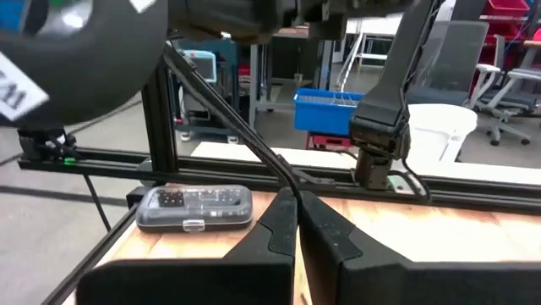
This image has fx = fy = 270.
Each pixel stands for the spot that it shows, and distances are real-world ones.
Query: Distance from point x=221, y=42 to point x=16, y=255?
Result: 1.72 metres
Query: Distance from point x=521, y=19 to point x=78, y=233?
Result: 4.83 metres
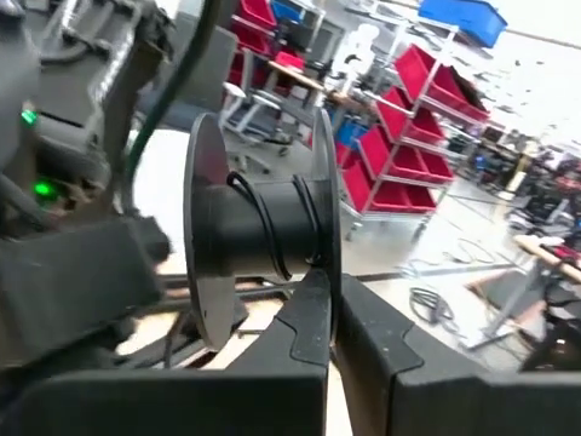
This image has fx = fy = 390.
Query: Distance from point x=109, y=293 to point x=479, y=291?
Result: 3.64 metres
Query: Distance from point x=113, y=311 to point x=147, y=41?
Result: 0.34 metres
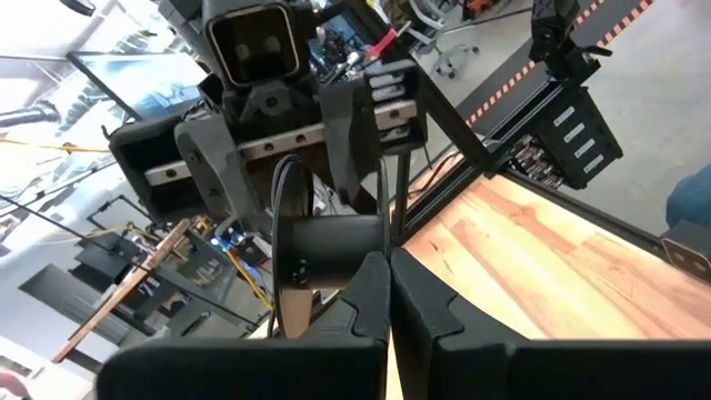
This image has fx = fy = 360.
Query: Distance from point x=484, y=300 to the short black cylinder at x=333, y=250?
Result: 0.44 metres
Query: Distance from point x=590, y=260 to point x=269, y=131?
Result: 0.42 metres
